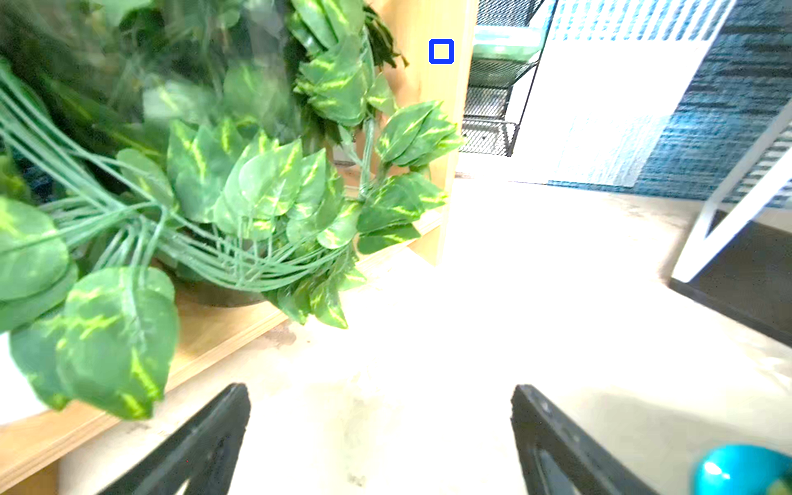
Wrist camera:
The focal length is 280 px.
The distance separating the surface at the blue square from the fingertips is 222 millimeters.
